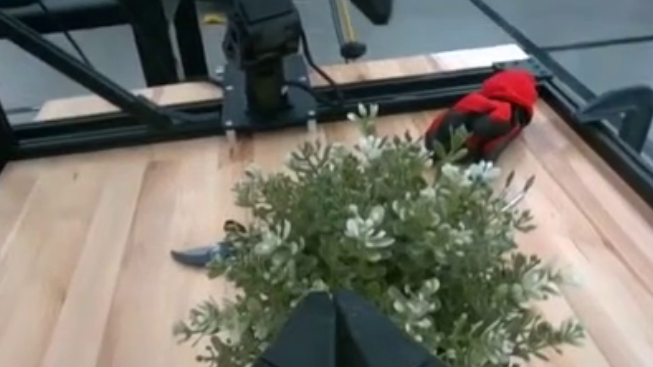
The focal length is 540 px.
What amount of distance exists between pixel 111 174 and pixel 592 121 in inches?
22.91

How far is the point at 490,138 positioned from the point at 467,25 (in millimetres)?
3027

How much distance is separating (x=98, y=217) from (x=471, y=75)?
52.8 centimetres

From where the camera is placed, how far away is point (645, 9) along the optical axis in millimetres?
3435

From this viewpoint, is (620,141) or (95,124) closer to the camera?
(620,141)

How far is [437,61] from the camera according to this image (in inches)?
33.60

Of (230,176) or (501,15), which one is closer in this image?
(230,176)

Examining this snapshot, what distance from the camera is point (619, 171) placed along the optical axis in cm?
60.0

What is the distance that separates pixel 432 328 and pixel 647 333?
0.999 ft

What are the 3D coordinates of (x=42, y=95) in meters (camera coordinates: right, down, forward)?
(-1.611, -0.502, 2.933)

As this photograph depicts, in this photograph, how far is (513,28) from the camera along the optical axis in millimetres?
3270

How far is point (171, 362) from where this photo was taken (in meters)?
0.42

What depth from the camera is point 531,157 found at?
63.5 cm

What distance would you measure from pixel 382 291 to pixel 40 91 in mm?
3260

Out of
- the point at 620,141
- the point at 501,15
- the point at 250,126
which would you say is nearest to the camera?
the point at 620,141

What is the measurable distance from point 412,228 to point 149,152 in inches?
21.19

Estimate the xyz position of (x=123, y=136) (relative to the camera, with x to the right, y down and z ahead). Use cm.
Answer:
(-27.2, -6.3, 69.9)

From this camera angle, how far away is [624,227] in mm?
530

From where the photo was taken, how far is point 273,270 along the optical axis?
0.24 m

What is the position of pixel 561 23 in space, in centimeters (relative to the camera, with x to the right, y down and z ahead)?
(136.7, -92.9, 333.4)

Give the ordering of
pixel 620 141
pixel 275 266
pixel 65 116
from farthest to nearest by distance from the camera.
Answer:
1. pixel 65 116
2. pixel 620 141
3. pixel 275 266

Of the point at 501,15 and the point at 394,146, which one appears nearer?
the point at 394,146

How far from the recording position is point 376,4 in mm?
370
